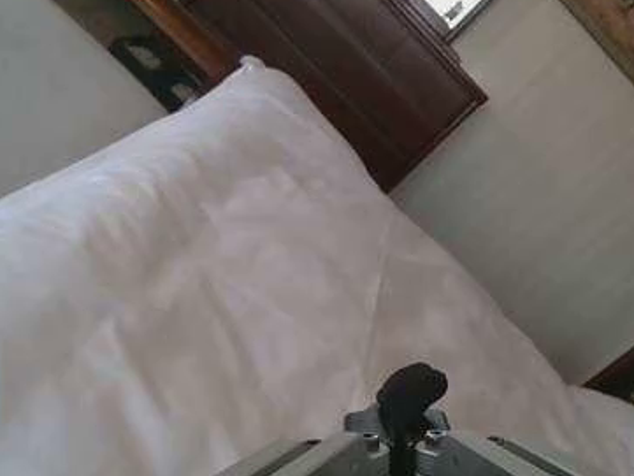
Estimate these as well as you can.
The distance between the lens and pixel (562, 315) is 344.8 centimetres.
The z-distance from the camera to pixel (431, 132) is 280.6 centimetres.
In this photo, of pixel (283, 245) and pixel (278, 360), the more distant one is pixel (283, 245).
